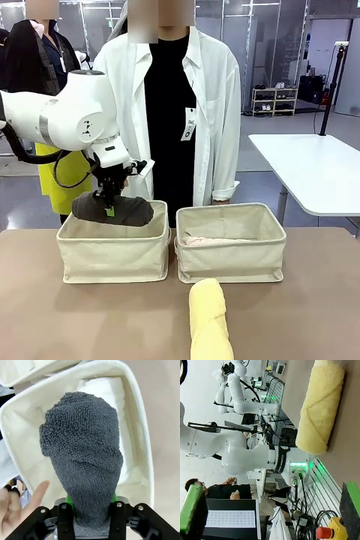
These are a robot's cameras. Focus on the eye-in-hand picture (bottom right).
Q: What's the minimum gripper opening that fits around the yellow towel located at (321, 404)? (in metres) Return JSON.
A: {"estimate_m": 0.08}
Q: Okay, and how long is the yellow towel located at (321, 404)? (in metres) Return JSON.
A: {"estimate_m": 0.23}
